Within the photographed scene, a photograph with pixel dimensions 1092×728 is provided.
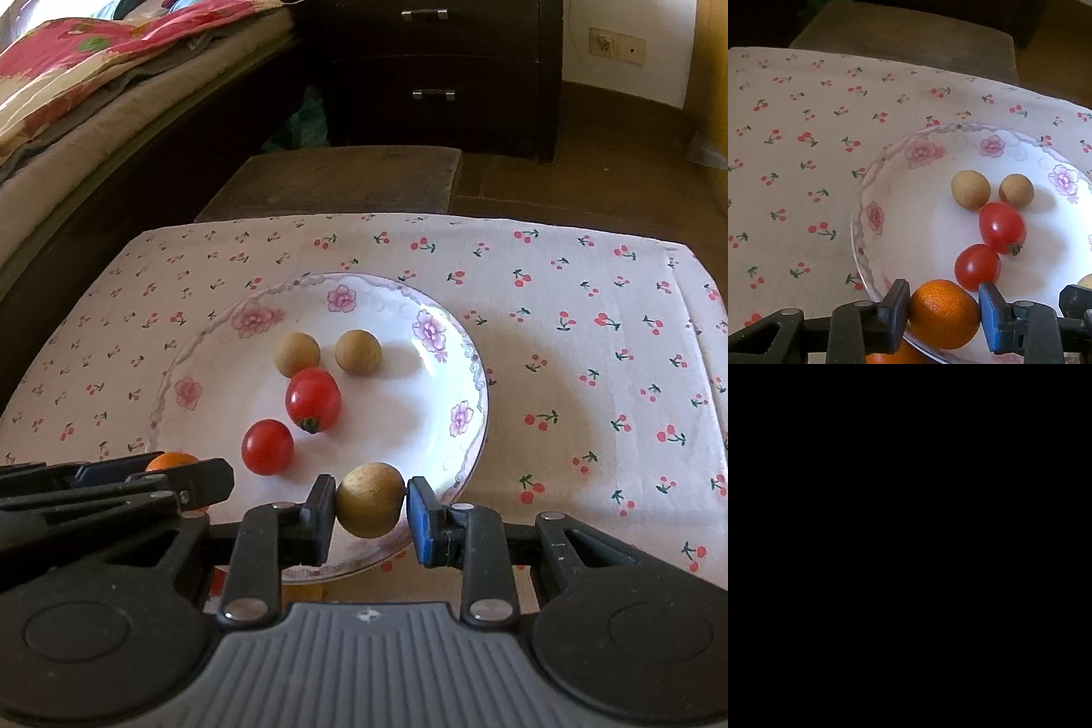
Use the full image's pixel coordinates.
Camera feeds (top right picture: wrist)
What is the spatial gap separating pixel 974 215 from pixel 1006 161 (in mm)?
56

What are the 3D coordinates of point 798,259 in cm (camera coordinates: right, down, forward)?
(-7.2, 4.8, 20.4)

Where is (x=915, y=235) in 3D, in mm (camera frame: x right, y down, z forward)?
(4, 35, 219)

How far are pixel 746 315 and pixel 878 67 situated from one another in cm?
26.3

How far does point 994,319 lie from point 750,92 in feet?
0.982

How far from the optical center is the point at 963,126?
254mm

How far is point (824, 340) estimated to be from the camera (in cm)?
9.0

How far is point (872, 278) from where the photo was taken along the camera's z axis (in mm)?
173

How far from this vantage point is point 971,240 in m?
0.224

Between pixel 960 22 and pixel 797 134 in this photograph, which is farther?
pixel 960 22

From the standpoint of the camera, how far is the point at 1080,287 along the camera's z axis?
0.499 feet

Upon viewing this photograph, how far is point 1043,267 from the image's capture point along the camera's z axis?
0.712 feet

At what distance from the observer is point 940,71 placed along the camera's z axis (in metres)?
0.353

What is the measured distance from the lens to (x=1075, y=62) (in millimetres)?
982

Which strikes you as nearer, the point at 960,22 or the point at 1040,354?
the point at 1040,354

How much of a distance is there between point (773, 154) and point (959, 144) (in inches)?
5.74

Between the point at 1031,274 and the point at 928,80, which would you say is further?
the point at 928,80
